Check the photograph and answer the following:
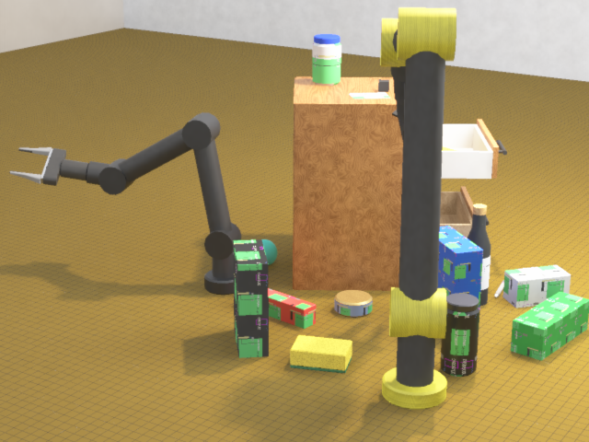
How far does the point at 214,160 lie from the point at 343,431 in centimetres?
78.9

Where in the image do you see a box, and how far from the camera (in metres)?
[250, 298], 2.294 metres

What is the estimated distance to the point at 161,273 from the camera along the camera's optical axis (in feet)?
9.117

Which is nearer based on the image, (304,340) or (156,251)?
(304,340)

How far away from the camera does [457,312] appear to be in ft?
7.264

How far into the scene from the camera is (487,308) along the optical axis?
258.2cm

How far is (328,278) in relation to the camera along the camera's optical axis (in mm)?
2674

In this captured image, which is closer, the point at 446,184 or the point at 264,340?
the point at 264,340

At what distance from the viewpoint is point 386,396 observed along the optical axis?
2155mm

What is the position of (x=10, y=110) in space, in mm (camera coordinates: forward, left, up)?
(4407, 1100, 426)

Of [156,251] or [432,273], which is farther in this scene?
[156,251]

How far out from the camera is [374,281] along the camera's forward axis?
105.32 inches

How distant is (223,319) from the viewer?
252.1 centimetres

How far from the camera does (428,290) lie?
2.089 m

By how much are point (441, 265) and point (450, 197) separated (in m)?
0.500

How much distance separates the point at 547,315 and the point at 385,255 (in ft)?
1.439

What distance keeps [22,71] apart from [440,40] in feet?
11.430

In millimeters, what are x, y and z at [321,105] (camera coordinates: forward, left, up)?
(2541, -61, 258)
